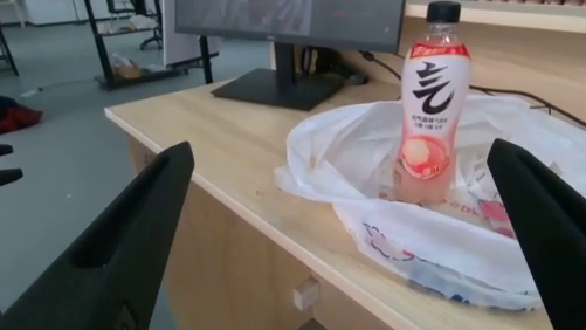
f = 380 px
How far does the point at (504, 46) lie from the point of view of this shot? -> Roughly 60.2 centimeters.
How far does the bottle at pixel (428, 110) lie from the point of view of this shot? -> Roughly 36.6 centimeters.
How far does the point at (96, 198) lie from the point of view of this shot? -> Roughly 221.3 centimeters.
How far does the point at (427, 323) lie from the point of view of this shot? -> Roughly 28.8 centimeters.
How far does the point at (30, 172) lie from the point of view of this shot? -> Roughly 254.0 centimeters.
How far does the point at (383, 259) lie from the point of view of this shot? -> Roughly 33.4 centimeters.
